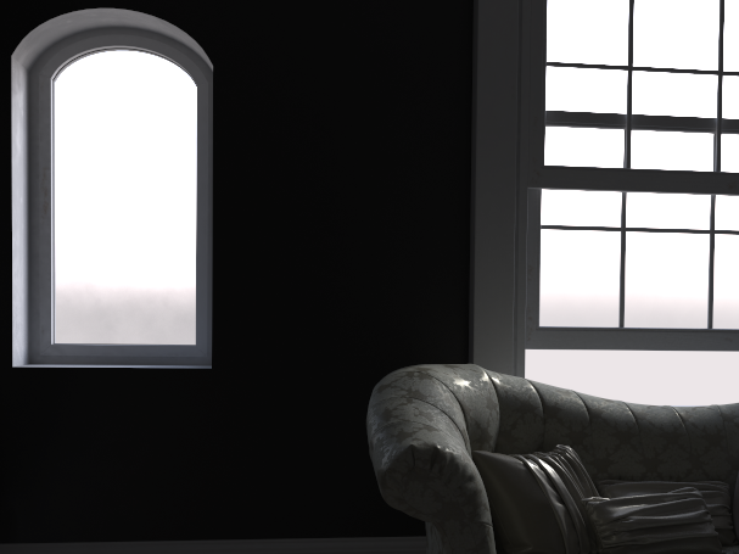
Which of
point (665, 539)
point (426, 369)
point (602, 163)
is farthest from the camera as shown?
point (602, 163)

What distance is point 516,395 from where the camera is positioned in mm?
4159

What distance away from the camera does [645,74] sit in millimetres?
4877

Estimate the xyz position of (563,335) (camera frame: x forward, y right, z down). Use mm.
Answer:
(4832, 876, 262)

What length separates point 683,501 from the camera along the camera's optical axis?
12.5 feet

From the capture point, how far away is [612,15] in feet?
16.0

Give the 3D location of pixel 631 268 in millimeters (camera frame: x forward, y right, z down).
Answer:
(4894, 1201, -42)

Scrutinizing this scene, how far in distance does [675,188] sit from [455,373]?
1540 mm

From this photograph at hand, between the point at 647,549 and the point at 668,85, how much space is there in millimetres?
2241

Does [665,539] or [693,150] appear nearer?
[665,539]

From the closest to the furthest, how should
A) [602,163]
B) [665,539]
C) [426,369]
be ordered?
1. [665,539]
2. [426,369]
3. [602,163]

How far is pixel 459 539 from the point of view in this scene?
3.16 meters

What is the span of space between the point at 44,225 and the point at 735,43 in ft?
10.7

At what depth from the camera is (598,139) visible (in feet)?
15.9

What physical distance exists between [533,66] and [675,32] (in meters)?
0.68

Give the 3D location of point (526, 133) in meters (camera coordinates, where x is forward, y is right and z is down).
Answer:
(4.80, 0.70, -0.63)

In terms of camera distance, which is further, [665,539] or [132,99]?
[132,99]

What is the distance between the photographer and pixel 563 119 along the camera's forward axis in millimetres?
4846

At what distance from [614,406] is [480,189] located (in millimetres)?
1127

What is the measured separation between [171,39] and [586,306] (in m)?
2.25

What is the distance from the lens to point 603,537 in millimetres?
3665

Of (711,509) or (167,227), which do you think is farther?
(167,227)

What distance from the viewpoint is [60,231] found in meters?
5.09
